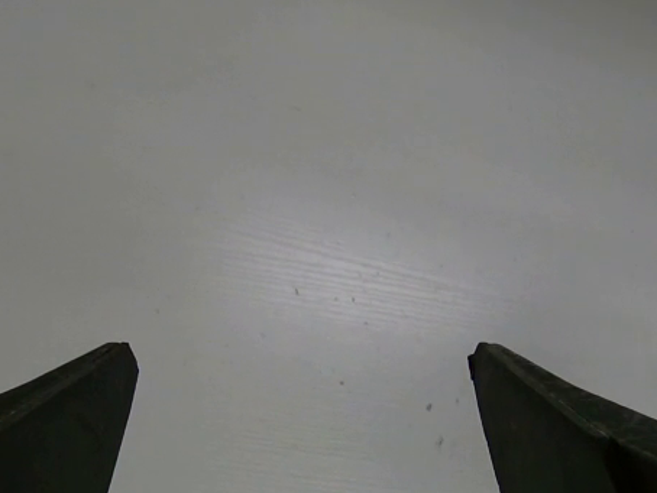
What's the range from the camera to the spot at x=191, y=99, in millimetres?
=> About 431 mm.
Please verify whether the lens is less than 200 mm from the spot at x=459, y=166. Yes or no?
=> No.
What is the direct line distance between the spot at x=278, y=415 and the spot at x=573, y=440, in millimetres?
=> About 312 mm.
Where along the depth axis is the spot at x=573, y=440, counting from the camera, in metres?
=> About 0.089 m.
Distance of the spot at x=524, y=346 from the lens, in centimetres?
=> About 45.6 cm.
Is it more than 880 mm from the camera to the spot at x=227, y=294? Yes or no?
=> No.
